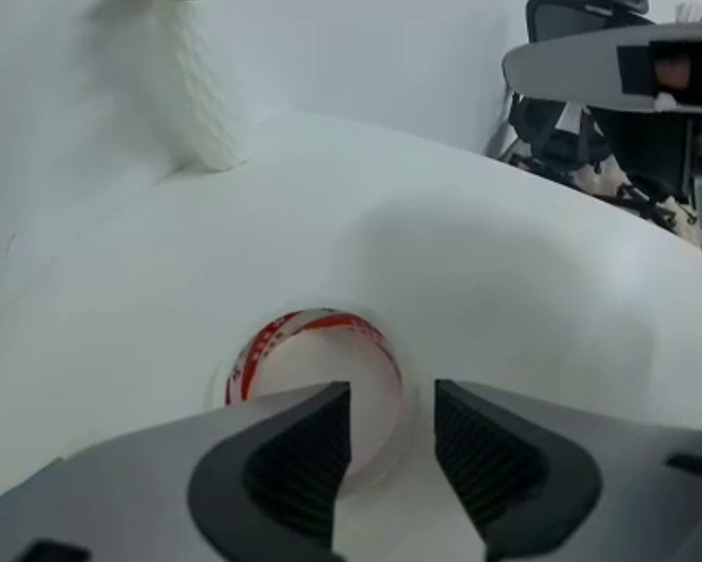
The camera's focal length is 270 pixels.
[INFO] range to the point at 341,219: 22 centimetres
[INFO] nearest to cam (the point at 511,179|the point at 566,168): The point at 511,179
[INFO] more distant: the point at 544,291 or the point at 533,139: The point at 533,139
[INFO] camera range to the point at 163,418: 15 centimetres
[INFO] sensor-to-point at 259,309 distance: 18 centimetres
